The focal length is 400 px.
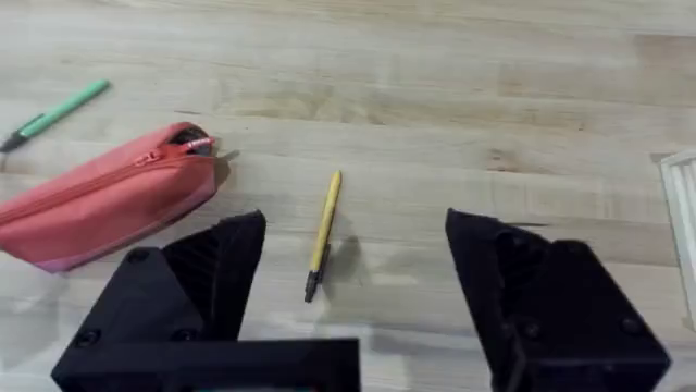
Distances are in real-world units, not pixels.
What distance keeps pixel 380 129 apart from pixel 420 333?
230 millimetres

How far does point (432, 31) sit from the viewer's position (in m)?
0.49

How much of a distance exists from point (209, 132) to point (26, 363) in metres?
0.31

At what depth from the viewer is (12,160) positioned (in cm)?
46.9

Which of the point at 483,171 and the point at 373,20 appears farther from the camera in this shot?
the point at 373,20

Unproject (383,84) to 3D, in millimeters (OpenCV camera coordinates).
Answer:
(36, -126, 474)

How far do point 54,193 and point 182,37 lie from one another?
0.24 meters

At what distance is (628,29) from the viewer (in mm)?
479

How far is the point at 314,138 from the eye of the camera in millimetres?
463

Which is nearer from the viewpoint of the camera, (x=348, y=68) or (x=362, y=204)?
(x=362, y=204)

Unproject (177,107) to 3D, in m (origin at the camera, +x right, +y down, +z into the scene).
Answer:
(-0.210, -0.099, 0.476)

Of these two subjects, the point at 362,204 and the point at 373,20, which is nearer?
the point at 362,204

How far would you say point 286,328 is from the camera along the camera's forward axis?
422 mm

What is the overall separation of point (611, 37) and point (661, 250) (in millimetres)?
255

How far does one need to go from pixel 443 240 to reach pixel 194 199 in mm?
275

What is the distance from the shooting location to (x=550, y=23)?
1.586 ft

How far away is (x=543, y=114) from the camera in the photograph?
0.46 m

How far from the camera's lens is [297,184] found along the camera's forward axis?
453 millimetres

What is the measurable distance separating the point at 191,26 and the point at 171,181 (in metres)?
0.23

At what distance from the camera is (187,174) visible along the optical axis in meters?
0.40

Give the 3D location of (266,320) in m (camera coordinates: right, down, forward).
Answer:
(-0.092, 0.139, 0.424)
